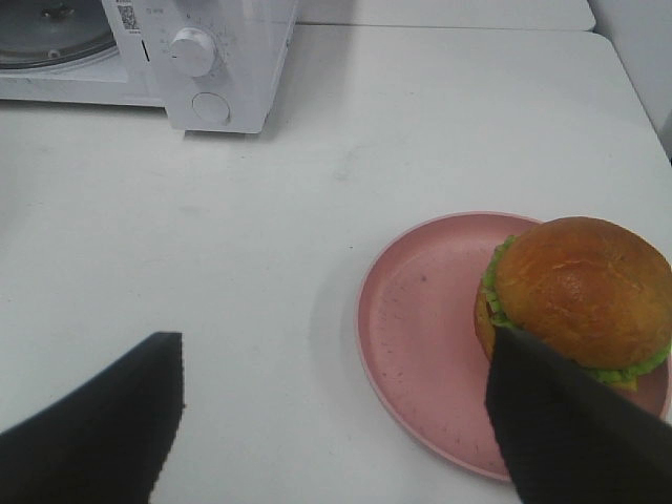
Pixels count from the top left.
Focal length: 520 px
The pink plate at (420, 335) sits 15.4in from the camera.
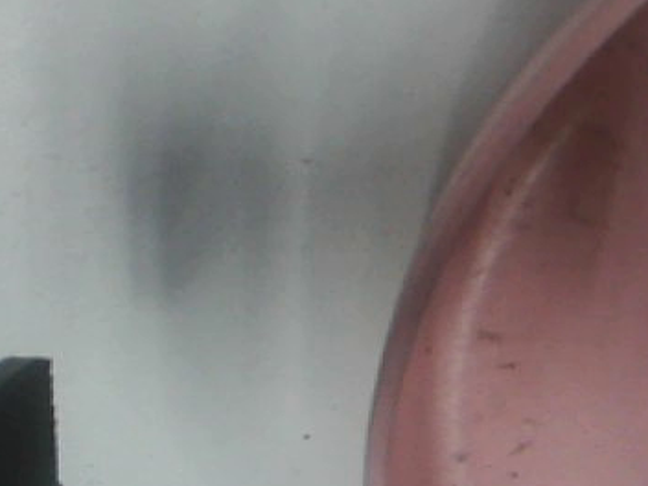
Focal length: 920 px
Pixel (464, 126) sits 5.6in from the camera.
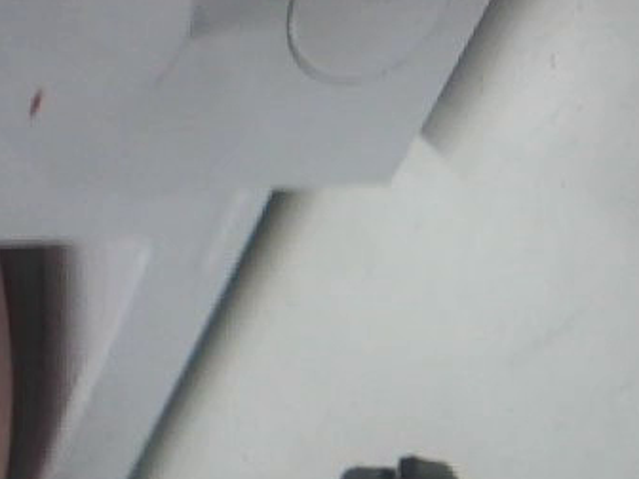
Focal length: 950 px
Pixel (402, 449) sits 9.5in from the camera.
